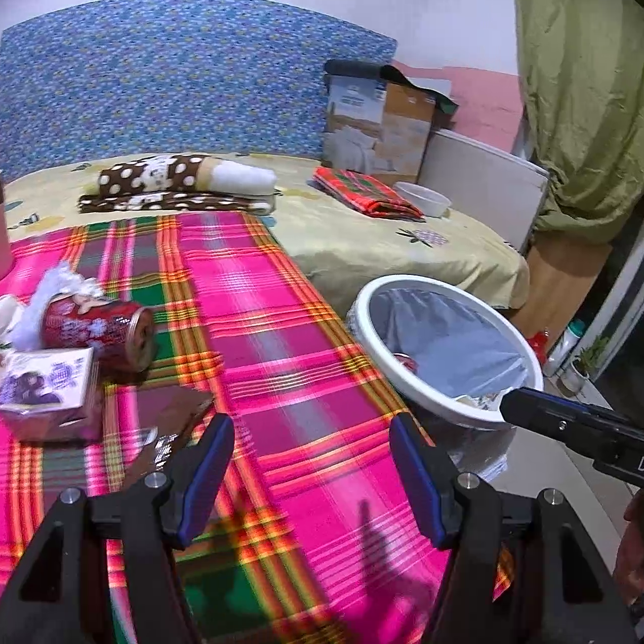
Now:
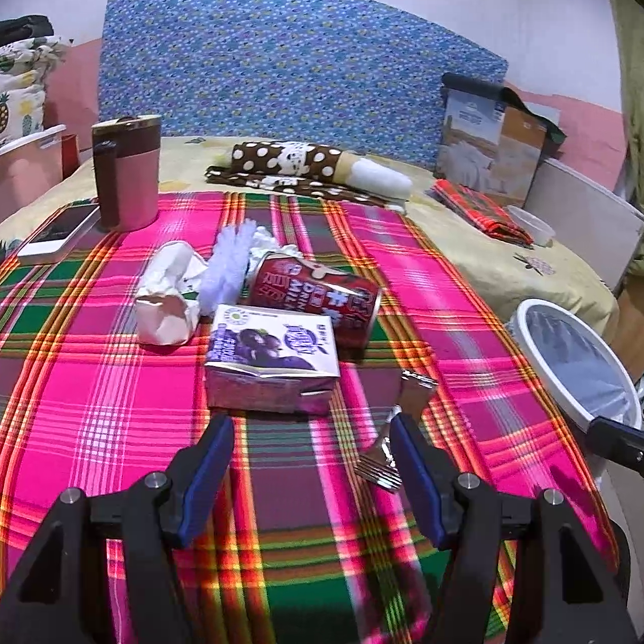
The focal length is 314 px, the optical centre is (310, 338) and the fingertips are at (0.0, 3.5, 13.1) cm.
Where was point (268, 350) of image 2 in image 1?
[35, 390]
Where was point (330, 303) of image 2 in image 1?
[91, 335]
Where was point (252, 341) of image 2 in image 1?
[27, 383]
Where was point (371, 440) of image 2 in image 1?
[133, 462]
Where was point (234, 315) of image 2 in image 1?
[19, 362]
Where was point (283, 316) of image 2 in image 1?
[54, 355]
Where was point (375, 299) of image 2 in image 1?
[129, 323]
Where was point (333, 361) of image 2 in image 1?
[80, 391]
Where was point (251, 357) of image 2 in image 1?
[24, 397]
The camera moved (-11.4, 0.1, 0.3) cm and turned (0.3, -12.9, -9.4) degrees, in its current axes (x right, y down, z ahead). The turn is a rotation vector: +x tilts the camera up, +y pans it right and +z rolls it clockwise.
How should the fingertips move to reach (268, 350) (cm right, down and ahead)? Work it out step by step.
Match in image 1: (35, 390)
Lens distortion: too large to triangulate
Depth by eye ≈ 16.4 cm
Right of the camera = (x - centre x) * depth / focal length = (268 - 310) * 16.4 / 314 = -2.2 cm
Down from the camera = (y - centre y) * depth / focal length = (350 - 338) * 16.4 / 314 = 0.6 cm
Offset = (right, down, depth) - fingertips = (-2.2, 0.6, 16.4) - (0.0, 3.5, 13.1) = (-2.2, -2.9, 3.3) cm
Between the fingers? no
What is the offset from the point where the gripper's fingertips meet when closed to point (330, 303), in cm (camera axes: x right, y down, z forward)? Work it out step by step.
Match in image 1: (91, 335)
Lens distortion: too large to triangulate
Depth by eye ≈ 19.7 cm
Right of the camera = (x - centre x) * depth / focal length = (330 - 310) * 19.7 / 314 = 1.3 cm
Down from the camera = (y - centre y) * depth / focal length = (303 - 338) * 19.7 / 314 = -2.2 cm
Offset = (right, down, depth) - fingertips = (1.3, -2.2, 19.7) - (0.0, 3.5, 13.1) = (1.3, -5.7, 6.6) cm
Between the fingers? no
